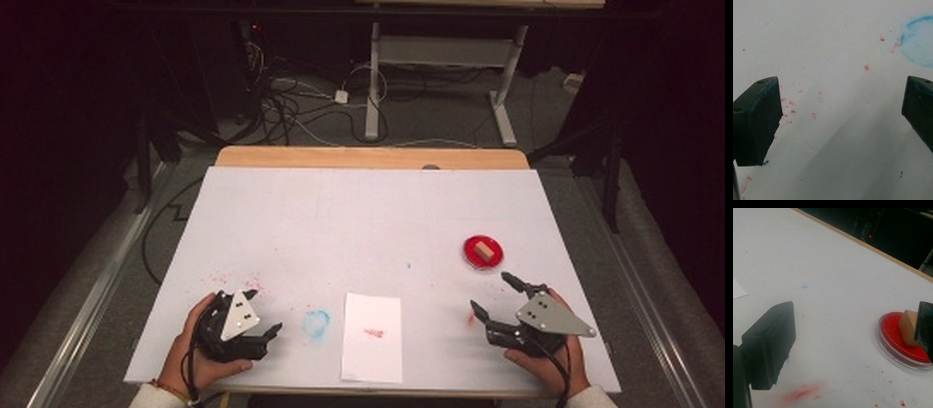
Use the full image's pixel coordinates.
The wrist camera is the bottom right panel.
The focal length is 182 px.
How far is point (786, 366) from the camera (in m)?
0.152
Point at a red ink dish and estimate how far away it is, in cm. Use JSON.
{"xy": [891, 334], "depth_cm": 19.7}
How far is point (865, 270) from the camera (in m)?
0.353
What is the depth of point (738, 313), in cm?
18.2
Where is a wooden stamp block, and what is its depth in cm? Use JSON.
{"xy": [907, 327], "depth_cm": 19.0}
